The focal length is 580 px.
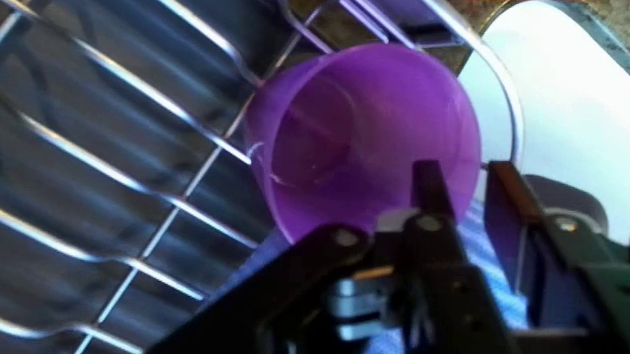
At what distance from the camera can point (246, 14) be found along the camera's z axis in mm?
261

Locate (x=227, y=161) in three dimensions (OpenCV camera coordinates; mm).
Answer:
(-40, -7, 270)

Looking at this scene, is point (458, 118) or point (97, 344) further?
point (97, 344)

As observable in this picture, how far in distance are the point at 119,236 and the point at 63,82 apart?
0.069 metres

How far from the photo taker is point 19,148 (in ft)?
0.792

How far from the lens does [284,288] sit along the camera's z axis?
0.106 meters

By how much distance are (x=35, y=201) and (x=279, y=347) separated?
0.183m

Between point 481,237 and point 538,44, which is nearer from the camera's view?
point 481,237

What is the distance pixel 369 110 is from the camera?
25.8cm

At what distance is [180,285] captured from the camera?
10.71 inches

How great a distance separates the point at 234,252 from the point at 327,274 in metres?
0.177

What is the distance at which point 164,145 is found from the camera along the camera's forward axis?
262 millimetres

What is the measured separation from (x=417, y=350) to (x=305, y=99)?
0.595 ft

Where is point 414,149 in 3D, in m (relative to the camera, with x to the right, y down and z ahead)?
(0.039, -0.011, 0.229)

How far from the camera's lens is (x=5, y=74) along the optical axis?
0.766 ft

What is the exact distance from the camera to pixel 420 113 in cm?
22.0

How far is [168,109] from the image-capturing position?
259 mm

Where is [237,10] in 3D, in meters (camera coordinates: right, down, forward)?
(-0.035, -0.075, 0.259)

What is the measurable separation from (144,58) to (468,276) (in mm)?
194

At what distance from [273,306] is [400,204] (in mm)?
132

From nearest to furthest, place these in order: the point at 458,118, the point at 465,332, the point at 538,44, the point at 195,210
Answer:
1. the point at 465,332
2. the point at 458,118
3. the point at 195,210
4. the point at 538,44

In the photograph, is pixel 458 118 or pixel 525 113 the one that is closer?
pixel 458 118

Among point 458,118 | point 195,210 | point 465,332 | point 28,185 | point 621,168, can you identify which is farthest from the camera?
point 621,168
